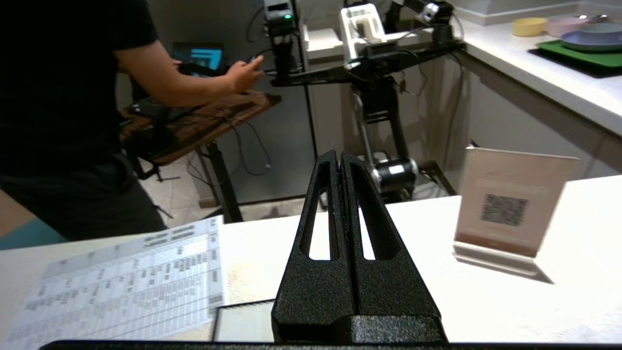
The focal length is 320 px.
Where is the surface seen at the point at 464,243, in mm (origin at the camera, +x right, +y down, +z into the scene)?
(208, 87, 435)

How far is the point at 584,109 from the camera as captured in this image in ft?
2.473

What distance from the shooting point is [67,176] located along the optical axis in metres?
0.660

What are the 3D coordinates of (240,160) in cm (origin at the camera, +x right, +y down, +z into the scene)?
(-41.2, -11.0, 181.0)

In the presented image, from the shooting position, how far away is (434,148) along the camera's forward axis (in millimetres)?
1825

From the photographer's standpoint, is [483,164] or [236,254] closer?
[483,164]

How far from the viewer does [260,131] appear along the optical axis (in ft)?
5.684

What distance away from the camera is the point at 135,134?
0.899 meters

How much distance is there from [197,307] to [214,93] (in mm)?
610

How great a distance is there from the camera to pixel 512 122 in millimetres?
1071

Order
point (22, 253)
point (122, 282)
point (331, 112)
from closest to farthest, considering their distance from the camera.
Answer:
1. point (122, 282)
2. point (22, 253)
3. point (331, 112)

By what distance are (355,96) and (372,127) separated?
19.42 inches

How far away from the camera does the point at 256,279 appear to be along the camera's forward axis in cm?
44.7

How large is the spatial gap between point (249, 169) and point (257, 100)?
755 mm

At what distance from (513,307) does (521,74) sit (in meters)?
0.860

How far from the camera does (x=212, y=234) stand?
531mm

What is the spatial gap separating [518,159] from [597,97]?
0.612m

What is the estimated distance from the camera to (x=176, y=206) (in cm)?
196.3

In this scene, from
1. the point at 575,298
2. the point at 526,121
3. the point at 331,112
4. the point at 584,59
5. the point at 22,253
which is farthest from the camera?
the point at 331,112

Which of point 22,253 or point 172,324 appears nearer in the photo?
point 172,324

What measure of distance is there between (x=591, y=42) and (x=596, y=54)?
0.044 metres

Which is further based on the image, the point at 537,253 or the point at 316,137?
the point at 316,137

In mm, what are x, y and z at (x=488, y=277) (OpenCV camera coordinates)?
(219, 122, 397)
